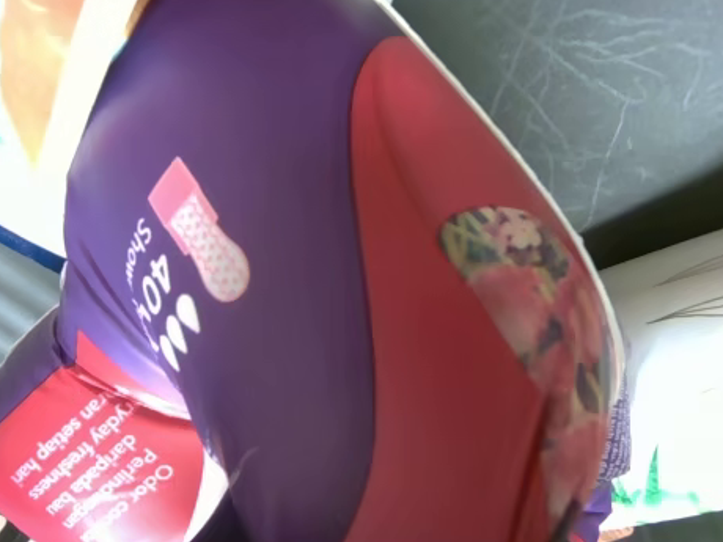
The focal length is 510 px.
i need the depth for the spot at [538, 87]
10.8 cm

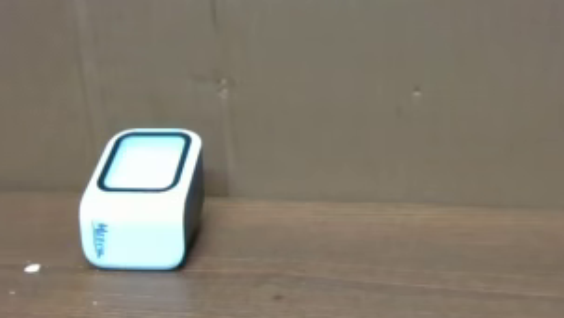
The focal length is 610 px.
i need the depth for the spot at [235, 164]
65.1 cm

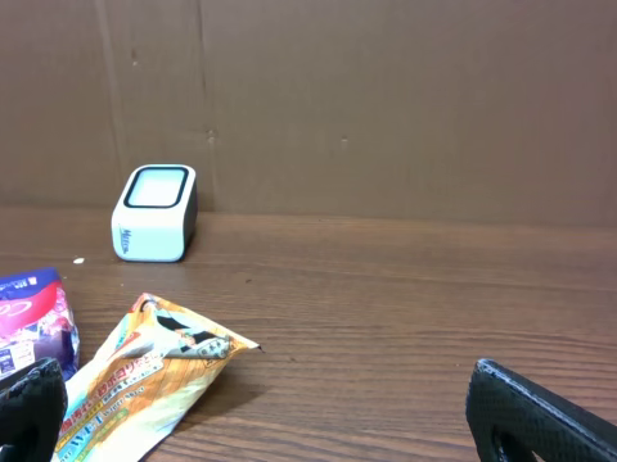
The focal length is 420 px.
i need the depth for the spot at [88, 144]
61.3 cm

